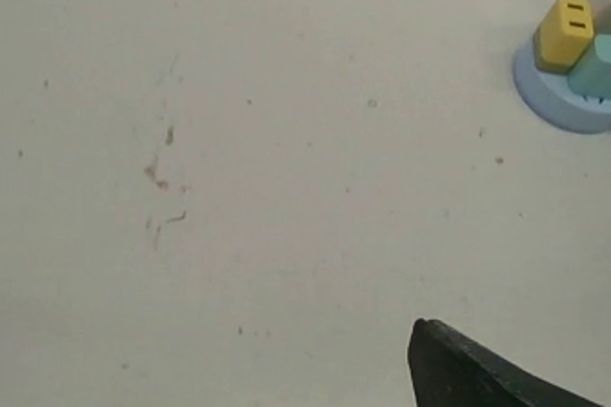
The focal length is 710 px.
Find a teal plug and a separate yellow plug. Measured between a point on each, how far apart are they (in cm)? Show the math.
Teal plug: pixel (608, 71), depth: about 52.8 cm
Separate yellow plug: pixel (568, 26), depth: about 52.6 cm
Offset across the image: about 4.6 cm
Depth offset = 52.8 - 52.6 = 0.2 cm
Distance = sqrt(offset across the image^2 + depth offset^2) = sqrt(4.6^2 + 0.2^2) = 4.6 cm
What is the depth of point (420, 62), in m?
0.583
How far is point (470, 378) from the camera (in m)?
0.112
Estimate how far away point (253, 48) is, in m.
0.567
